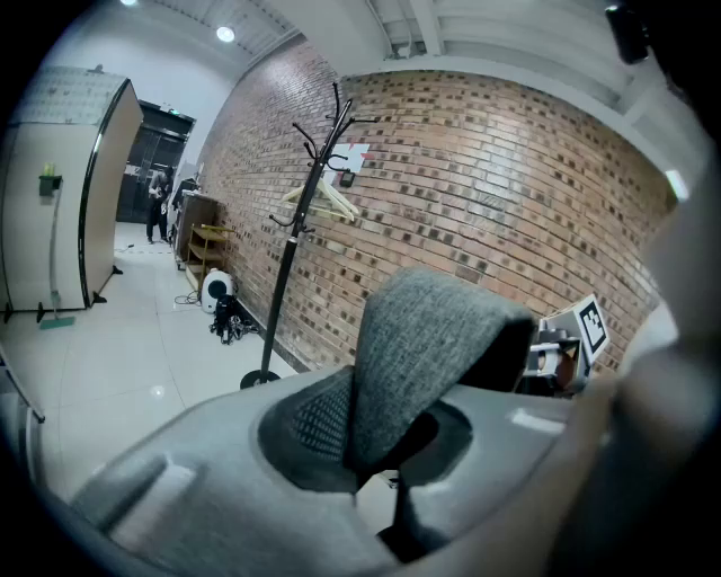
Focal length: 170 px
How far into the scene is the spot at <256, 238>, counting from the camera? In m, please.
About 1.414 metres
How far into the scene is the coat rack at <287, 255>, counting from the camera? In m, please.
About 0.749 metres
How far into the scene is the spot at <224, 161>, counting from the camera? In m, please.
About 1.909 metres
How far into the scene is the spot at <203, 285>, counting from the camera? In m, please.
About 1.290 metres
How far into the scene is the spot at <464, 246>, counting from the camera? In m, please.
About 0.716 metres
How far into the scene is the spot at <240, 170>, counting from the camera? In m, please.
About 1.610 metres
